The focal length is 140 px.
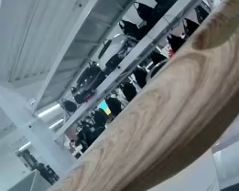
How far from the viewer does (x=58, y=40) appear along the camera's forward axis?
2.695 meters

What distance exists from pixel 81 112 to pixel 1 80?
132.9 centimetres

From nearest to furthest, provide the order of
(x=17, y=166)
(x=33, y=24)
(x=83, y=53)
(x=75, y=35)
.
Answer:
(x=75, y=35) → (x=83, y=53) → (x=33, y=24) → (x=17, y=166)

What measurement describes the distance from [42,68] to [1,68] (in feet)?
4.741

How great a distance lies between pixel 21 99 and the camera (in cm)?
150.6

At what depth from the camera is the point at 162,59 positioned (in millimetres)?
1469

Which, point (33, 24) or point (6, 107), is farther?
point (33, 24)

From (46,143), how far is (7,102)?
2.432ft

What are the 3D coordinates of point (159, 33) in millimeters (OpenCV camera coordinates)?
(241, -357, 884)

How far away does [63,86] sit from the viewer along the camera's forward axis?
1.731m

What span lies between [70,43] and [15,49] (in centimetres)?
143.5

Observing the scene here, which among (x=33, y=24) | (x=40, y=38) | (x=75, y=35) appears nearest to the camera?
(x=75, y=35)

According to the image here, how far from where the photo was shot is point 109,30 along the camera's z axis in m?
1.527

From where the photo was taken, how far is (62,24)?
2.453m

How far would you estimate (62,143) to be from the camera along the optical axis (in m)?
1.493

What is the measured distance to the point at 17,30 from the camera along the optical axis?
1611mm

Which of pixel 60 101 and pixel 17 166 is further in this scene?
pixel 17 166

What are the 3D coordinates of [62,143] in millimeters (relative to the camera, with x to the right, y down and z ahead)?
(-646, 553, 1499)

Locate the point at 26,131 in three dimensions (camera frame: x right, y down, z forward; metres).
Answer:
(-1.092, 0.387, 1.371)

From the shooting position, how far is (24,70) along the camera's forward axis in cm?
232.5

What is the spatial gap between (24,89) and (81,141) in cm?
171.1

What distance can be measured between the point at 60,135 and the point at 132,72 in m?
1.024

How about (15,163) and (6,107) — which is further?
(15,163)
